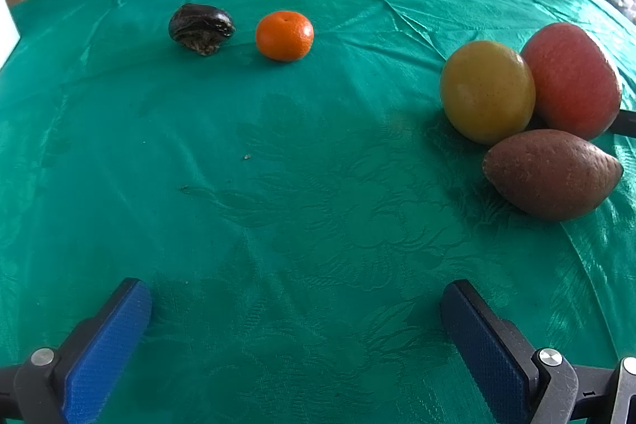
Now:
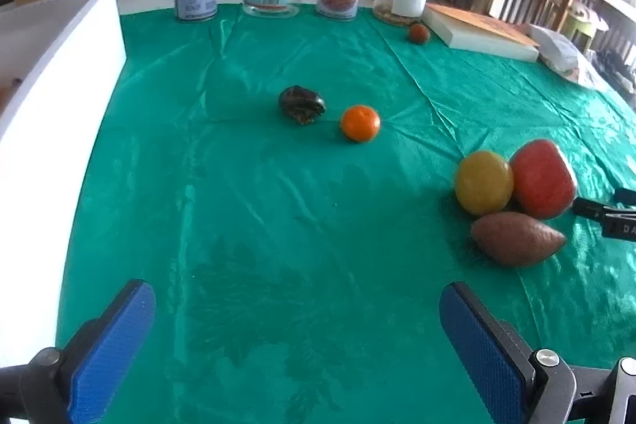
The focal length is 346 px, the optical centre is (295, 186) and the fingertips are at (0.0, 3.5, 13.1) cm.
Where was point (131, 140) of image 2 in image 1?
[1, 125]
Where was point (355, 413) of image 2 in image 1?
out of view
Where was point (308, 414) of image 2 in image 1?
out of view
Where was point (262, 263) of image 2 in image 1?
[126, 273]
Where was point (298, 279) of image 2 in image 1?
[181, 296]
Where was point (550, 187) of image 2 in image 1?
[591, 87]
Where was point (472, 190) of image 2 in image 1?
[473, 101]
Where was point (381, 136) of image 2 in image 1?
[321, 51]
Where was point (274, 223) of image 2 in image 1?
[146, 203]
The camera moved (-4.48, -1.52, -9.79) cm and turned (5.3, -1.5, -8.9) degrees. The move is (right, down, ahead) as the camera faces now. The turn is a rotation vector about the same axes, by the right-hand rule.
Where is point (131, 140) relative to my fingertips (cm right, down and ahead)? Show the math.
Match in image 1: (1, 125)
Lens distortion: too large to triangulate
Depth ≈ 27.6 cm
Right of the camera ≈ -14.4 cm
Down from the camera ≈ -4.0 cm
Offset = (right, down, depth) − fingertips = (-14.4, -4.0, 27.6) − (0.0, 3.5, 13.1) = (-14.4, -7.5, 14.5) cm
Between the fingers? no
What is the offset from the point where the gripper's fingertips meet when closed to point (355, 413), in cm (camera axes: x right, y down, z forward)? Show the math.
Match in image 1: out of view, so can't triangulate
Depth ≈ 15.5 cm
Right of the camera ≈ 3.2 cm
Down from the camera ≈ 12.2 cm
Offset = (right, down, depth) − fingertips = (3.2, 12.2, 15.5) − (0.0, 3.5, 13.1) = (3.2, 8.7, 2.4) cm
Between the fingers? no
